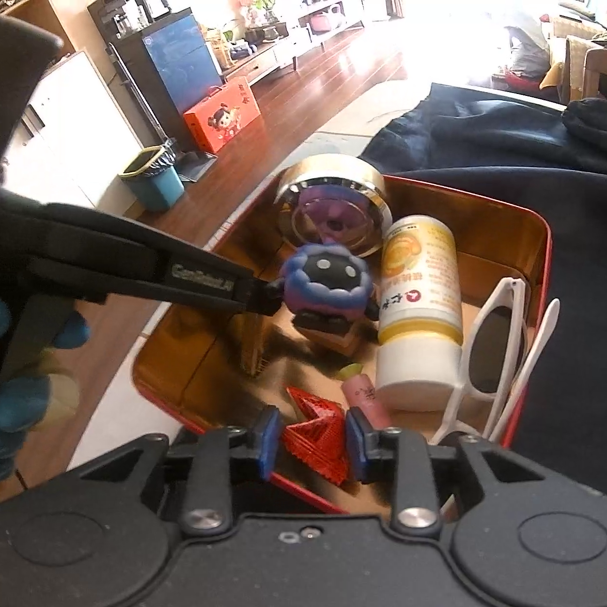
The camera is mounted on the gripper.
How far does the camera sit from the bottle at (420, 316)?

About 167 millimeters

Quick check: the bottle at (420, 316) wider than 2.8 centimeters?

Yes

